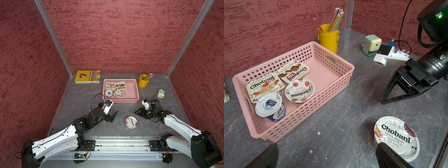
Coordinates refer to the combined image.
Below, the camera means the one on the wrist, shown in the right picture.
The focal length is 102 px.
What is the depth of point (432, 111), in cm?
33.2
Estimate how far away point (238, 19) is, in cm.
41.1
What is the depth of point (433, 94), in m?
0.373
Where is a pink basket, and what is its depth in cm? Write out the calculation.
Pixel: (303, 118)
Edges: (243, 114), (353, 65)
Size in the image = sqrt((353 - 243)^2 + (114 - 65)^2) = 120 px
Real size: about 34.7 cm
Depth = focal length * real size / size in the image = 102 * 34.7 / 120 = 29.5 cm
